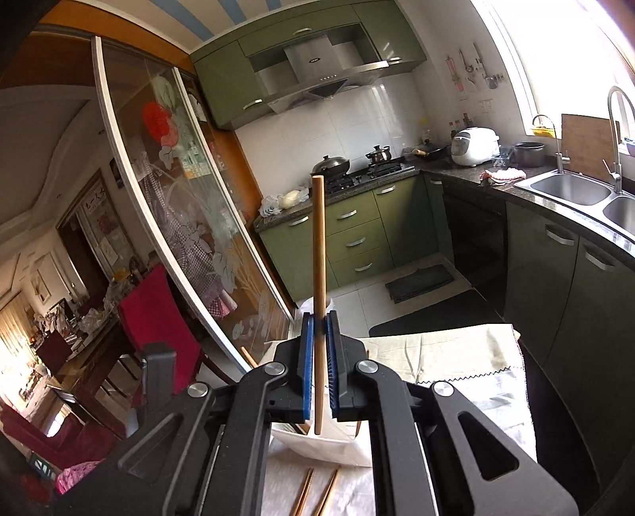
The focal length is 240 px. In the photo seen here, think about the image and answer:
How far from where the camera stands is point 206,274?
103.2 cm

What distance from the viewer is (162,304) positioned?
1034mm

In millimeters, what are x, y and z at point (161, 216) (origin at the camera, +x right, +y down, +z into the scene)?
(-607, -179, 819)

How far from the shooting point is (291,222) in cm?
172.2

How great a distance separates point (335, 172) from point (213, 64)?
4.455 feet

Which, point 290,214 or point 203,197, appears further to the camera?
point 290,214

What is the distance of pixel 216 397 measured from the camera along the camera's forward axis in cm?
7.0

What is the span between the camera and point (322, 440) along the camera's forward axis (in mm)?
218

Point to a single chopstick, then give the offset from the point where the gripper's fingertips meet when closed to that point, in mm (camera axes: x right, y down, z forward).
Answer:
(318, 246), offset (0, -44, -6)

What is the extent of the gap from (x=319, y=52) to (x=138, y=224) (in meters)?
2.576

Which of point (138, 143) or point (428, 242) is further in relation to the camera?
point (428, 242)

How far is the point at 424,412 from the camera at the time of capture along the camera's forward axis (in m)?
0.064

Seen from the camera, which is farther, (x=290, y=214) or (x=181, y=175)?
(x=290, y=214)

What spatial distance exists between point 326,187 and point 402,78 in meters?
1.328

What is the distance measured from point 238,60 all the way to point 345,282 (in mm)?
1986

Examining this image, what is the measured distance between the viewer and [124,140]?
25.14 inches

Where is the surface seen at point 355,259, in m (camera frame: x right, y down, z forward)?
(0.303, -0.019, 1.859)

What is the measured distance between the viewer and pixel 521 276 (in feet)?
2.547
